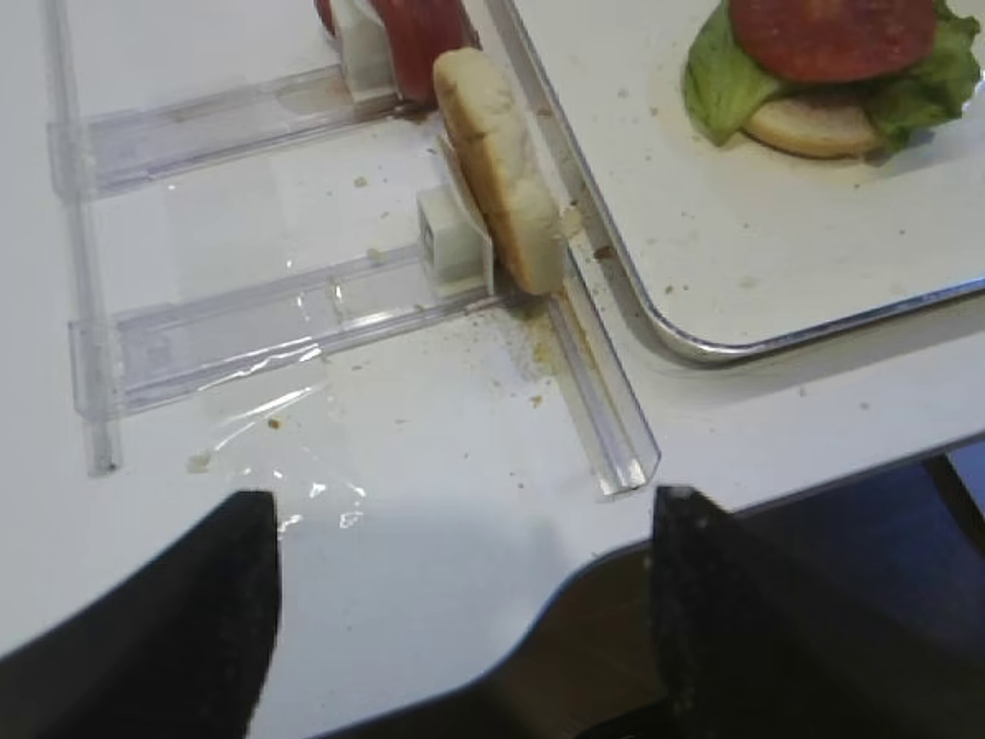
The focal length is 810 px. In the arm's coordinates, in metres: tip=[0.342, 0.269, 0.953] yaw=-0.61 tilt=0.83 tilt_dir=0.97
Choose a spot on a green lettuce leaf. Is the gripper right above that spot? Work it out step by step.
Green lettuce leaf: at (726, 83)
Going straight down, the gripper lands at: (467, 654)
Gap right in the image: about 0.108 m
Gap up in the image: about 0.213 m
Image right, in the arm's axes = (cos(yaw), sin(yaw)) = (cos(-0.61), sin(-0.61)) = (0.820, -0.573)
Image up, in the arm's axes = (-sin(yaw), cos(yaw)) = (0.573, 0.820)
Move = gap right * image right + gap up * image up = 0.108 * (0.820, -0.573) + 0.213 * (0.573, 0.820) = (0.211, 0.113) m
Target = tip + move = (0.342, 0.269) + (0.211, 0.113) = (0.553, 0.382) m
Distance to move = sqrt(0.211^2 + 0.113^2) = 0.239 m
Lined up (within 0.02 m)? 0.239 >= 0.02, so no
